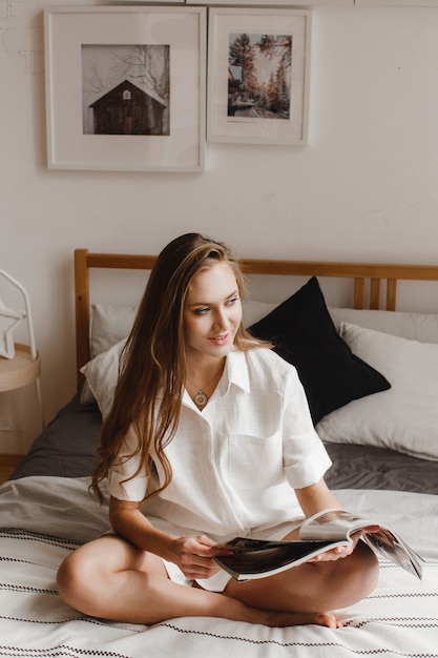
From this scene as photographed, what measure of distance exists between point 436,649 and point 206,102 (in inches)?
73.4

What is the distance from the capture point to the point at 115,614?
140 centimetres

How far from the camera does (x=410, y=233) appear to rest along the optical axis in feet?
8.87

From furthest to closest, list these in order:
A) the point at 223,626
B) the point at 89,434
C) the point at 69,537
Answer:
the point at 89,434 > the point at 69,537 > the point at 223,626

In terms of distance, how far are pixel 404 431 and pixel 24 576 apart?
1.12 metres

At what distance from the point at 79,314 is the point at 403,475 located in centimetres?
124

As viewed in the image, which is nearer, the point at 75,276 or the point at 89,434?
the point at 89,434

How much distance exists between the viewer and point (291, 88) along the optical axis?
104 inches

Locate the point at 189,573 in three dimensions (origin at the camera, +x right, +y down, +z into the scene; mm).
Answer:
(-48, 395, 1360)

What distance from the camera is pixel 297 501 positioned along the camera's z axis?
5.29 feet

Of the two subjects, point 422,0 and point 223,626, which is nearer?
point 223,626

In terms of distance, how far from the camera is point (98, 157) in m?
2.74

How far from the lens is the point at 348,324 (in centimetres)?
254

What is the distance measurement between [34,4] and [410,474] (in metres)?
1.85

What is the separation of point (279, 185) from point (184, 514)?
4.69ft

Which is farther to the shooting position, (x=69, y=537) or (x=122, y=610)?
(x=69, y=537)

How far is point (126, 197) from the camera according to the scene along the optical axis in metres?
2.78

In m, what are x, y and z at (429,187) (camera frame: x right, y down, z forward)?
(0.67, -0.45, 2.67)

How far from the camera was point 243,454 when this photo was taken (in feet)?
5.10

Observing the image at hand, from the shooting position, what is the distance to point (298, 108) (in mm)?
2643

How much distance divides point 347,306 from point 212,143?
0.69 metres

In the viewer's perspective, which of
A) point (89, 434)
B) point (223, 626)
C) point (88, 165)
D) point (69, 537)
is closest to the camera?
point (223, 626)

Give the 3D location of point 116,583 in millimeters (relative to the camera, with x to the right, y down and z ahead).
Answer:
(-172, 427, 1410)
